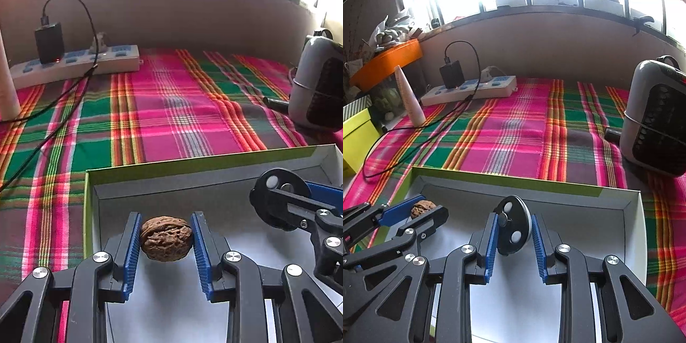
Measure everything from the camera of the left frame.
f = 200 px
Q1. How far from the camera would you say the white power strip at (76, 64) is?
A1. The camera is 26.2 cm from the white power strip at (76, 64).

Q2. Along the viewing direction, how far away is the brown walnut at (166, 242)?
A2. 10.1 cm.

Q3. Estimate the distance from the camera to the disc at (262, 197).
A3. It's about 13.6 cm away.

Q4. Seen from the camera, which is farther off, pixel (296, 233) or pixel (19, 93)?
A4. It's pixel (19, 93).

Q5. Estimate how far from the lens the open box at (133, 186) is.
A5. Looks like 14.5 cm.

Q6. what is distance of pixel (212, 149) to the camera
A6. Estimated at 19.7 cm.

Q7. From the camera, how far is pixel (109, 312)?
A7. About 9.9 cm from the camera.

